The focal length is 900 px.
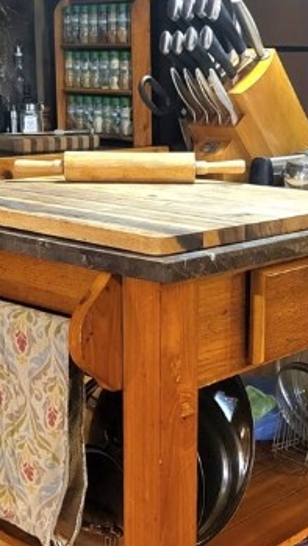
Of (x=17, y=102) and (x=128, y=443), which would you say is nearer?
(x=128, y=443)

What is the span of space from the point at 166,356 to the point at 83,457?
0.70 feet

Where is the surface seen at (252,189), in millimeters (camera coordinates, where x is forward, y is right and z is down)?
(1305, 143, -121)

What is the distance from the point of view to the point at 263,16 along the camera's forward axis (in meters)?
2.68

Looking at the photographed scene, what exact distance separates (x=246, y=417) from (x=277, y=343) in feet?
0.83

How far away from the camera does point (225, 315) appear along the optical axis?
1010 mm

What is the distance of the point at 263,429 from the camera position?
1640 mm

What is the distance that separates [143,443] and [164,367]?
3.8 inches

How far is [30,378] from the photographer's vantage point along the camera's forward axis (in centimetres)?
106

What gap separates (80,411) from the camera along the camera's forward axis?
1.06 metres

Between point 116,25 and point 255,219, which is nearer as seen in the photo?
point 255,219

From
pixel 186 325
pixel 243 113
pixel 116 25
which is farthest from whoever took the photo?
pixel 116 25

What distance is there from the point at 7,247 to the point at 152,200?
212 mm

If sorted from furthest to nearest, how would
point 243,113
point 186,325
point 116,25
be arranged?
point 116,25 > point 243,113 > point 186,325

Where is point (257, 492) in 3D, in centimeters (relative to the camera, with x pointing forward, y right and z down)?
(142, 16, 35)

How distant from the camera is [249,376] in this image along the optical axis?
1717 millimetres

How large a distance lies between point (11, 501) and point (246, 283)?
40 centimetres

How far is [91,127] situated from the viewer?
2934 millimetres

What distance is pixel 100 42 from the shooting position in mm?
2854

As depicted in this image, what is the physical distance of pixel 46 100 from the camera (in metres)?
3.17

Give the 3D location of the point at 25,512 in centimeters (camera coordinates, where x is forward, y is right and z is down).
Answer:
(109, -15, 29)

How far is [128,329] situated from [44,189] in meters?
0.39

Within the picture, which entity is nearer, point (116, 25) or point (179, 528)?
point (179, 528)
